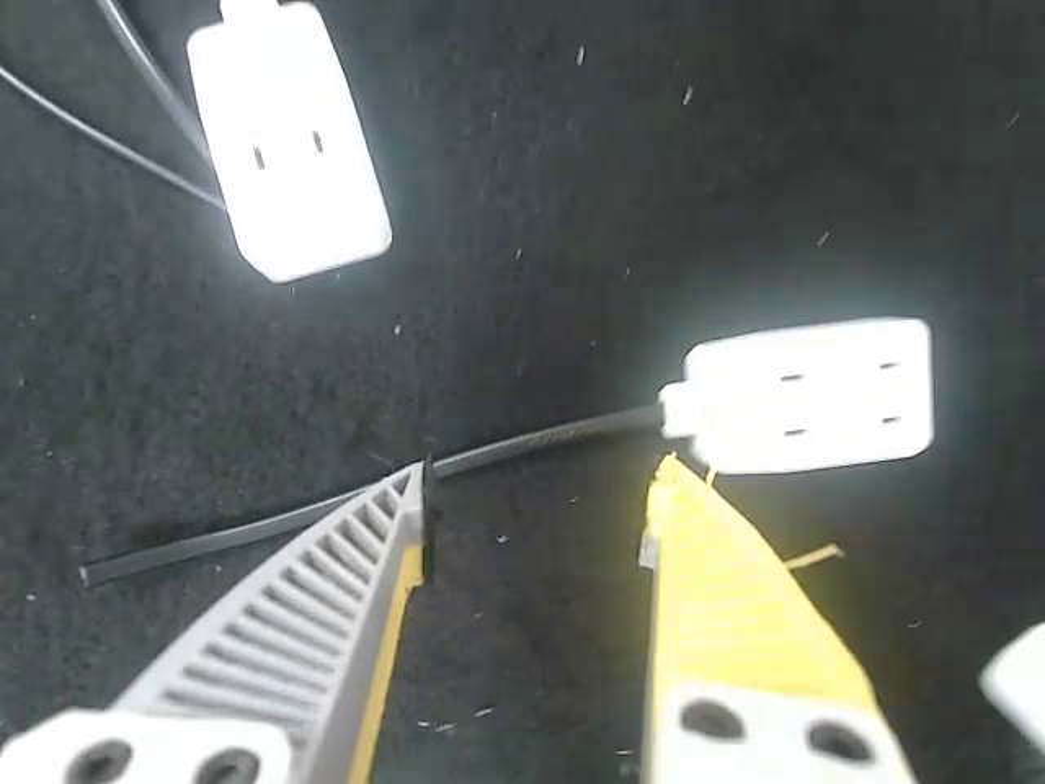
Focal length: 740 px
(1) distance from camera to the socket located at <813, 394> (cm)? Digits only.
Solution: 16.2
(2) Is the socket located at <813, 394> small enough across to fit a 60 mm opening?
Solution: Yes.
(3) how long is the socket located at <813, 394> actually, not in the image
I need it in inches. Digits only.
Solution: 2.3
